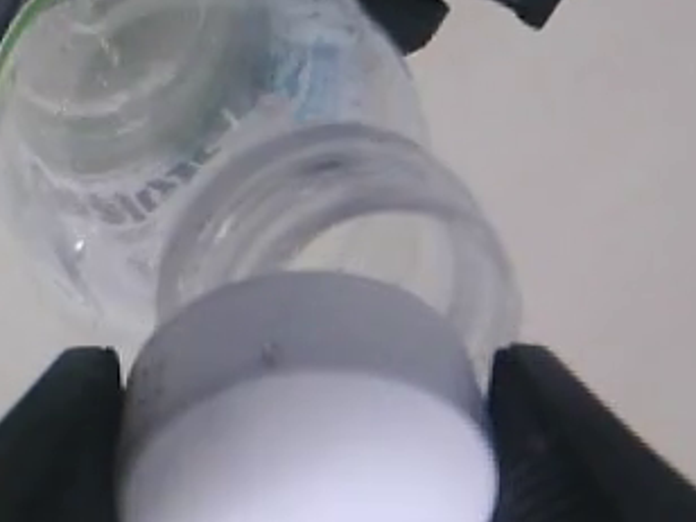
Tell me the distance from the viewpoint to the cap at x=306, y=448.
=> 10.2 cm
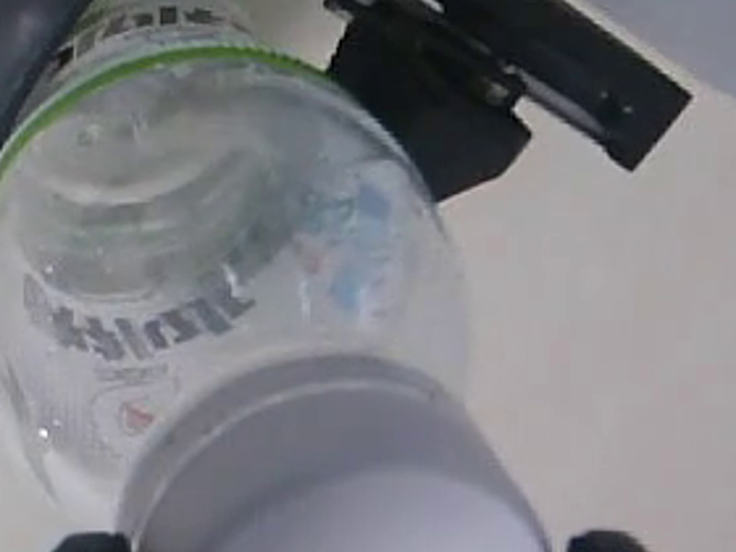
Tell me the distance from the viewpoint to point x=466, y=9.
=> 22.5 cm
